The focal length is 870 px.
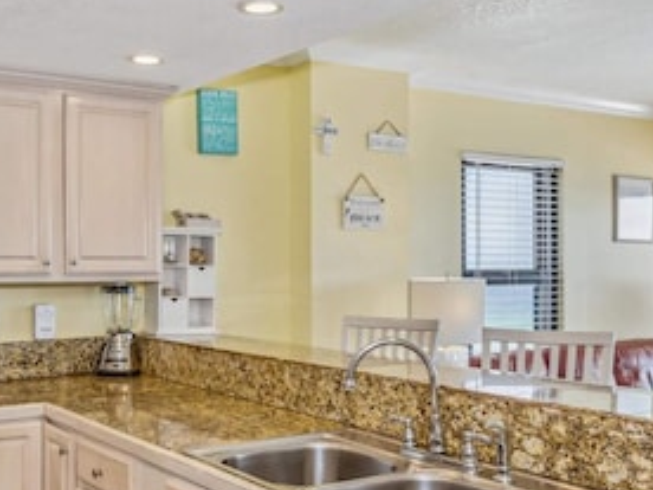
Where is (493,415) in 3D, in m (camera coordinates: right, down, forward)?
(0.39, 0.40, 2.11)

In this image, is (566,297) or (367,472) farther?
(566,297)

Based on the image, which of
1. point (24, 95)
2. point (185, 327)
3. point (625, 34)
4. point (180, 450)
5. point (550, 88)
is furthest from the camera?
point (550, 88)

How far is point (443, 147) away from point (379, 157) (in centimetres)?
85

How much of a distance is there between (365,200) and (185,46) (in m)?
1.90

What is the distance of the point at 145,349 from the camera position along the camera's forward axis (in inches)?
144

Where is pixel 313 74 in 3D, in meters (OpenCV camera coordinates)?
(-0.08, -0.87, 4.50)

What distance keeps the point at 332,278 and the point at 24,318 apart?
1638 mm

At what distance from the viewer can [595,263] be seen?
6262mm

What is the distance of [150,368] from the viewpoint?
3.61 meters

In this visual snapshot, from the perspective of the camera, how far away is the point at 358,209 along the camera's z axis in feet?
15.1

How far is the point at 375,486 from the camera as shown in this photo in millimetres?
1998

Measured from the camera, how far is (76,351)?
362 centimetres

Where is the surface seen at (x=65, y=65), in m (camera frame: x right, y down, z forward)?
(-0.96, -0.66, 3.13)

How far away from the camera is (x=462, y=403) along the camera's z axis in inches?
86.5

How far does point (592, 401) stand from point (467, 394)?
0.29 metres

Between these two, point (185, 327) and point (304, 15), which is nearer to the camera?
point (304, 15)

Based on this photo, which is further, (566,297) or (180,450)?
(566,297)

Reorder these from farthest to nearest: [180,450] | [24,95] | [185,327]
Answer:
[185,327]
[24,95]
[180,450]

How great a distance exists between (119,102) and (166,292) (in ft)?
2.78

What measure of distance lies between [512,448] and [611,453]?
0.25 m

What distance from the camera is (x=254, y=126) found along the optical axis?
14.5 ft

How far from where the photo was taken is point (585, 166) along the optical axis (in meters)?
6.26
